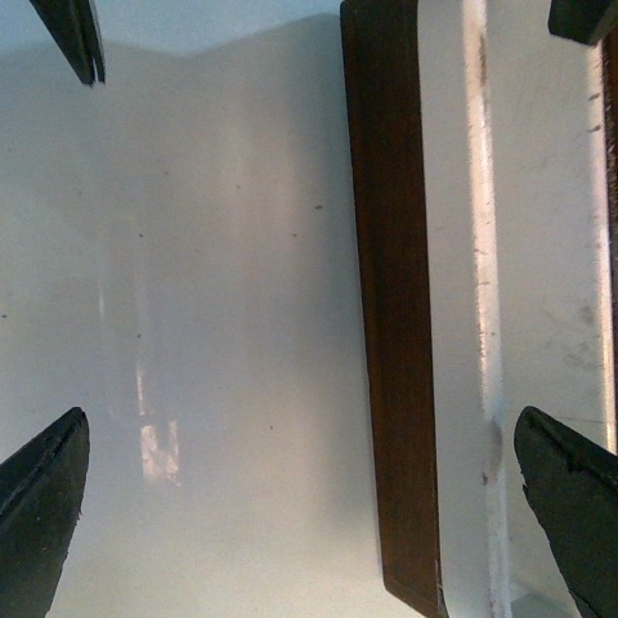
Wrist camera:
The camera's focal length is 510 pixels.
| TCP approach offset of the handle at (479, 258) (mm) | 24 |
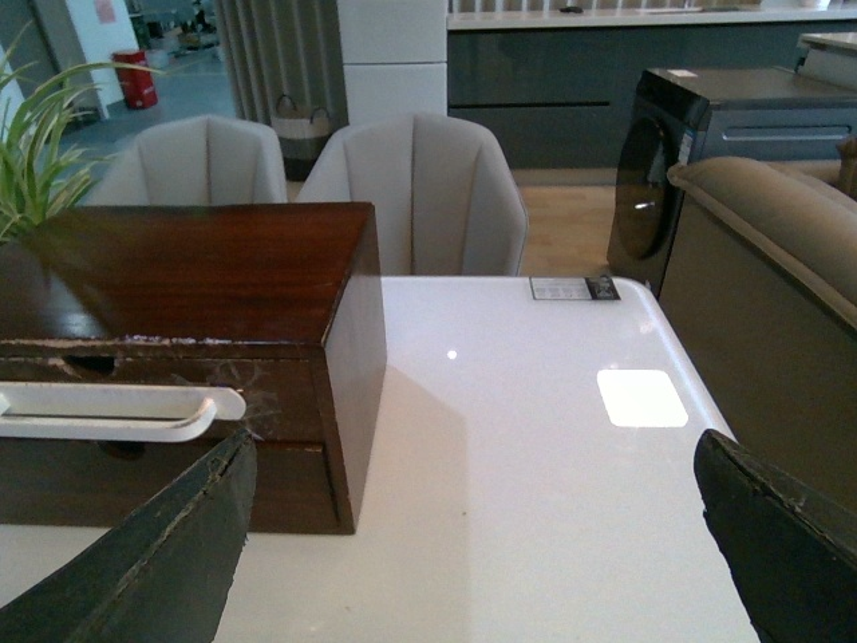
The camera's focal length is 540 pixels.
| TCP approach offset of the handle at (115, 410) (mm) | 215 |
